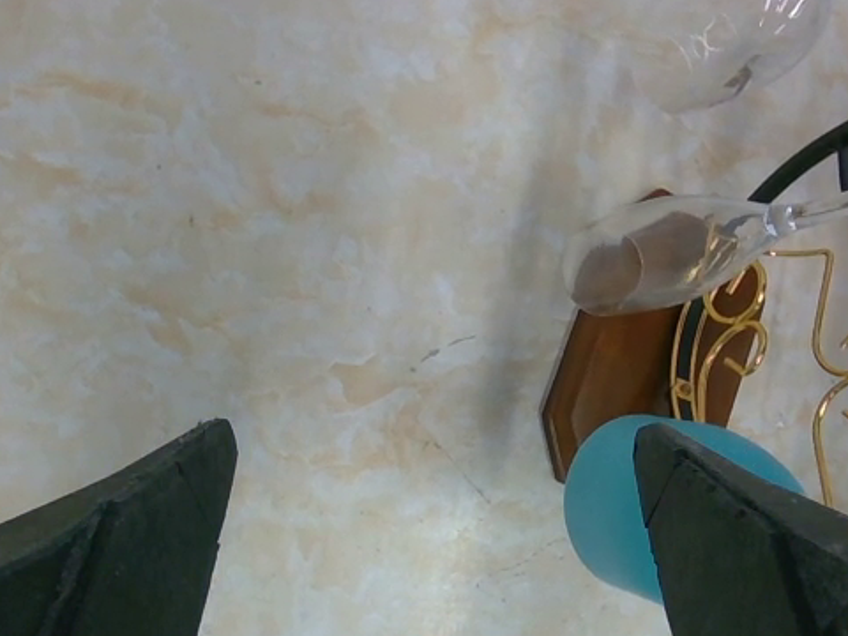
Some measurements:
Input: State whether the teal round located at 608,536 appears left or right of the gripper.
Output: Right
Input: the depth at the teal round located at 608,536?
Output: 11.6 inches
